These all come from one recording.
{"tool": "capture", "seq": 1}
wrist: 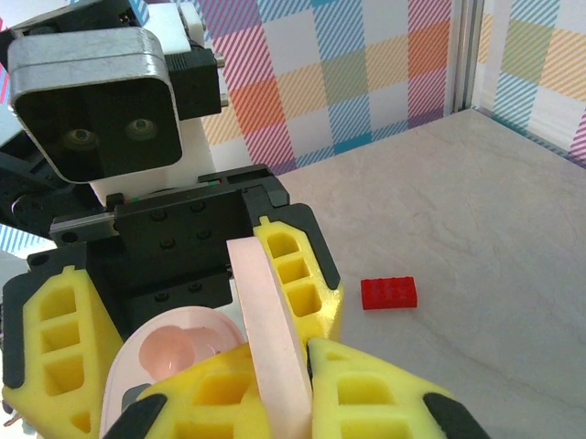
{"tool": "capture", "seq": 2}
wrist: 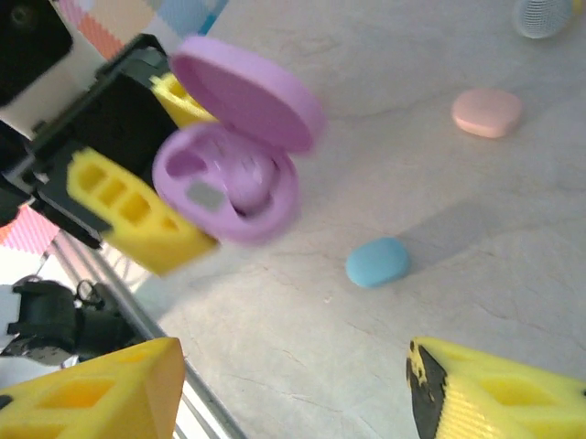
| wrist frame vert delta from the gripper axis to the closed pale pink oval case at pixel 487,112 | up: 16 mm |
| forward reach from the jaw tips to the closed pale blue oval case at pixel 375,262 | 220 mm |
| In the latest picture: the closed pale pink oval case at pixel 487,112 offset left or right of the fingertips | right: 185 mm |
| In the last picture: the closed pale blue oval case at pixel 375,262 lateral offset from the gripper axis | right: 80 mm |
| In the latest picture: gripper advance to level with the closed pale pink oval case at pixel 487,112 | 280 mm |
